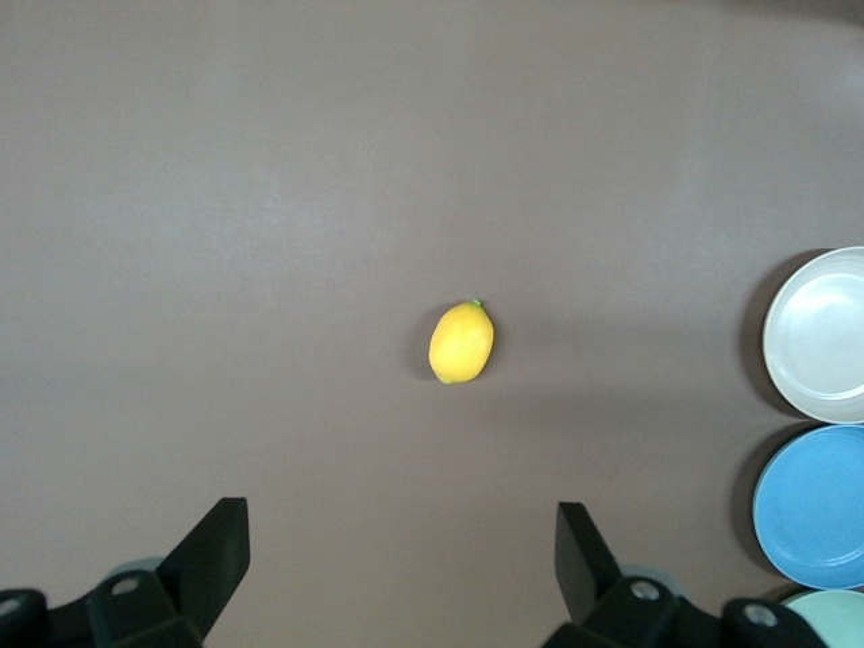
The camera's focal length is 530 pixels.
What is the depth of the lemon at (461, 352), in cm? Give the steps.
True span ≈ 8.0 cm
Edges: (461, 304), (461, 381)
Span in the image = 381 − 304 = 77 px
Distance = focal length × true span ÷ span in the image = 530 × 8.0 ÷ 77 = 55.1 cm
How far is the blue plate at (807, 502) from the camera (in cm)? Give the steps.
True span ≈ 18.6 cm
Edges: (808, 434), (808, 586)
Span in the image = 586 − 434 = 152 px
Distance = focal length × true span ÷ span in the image = 530 × 18.6 ÷ 152 = 64.9 cm
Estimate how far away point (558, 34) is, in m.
0.558
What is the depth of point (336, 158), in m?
0.567
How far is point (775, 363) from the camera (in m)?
0.583
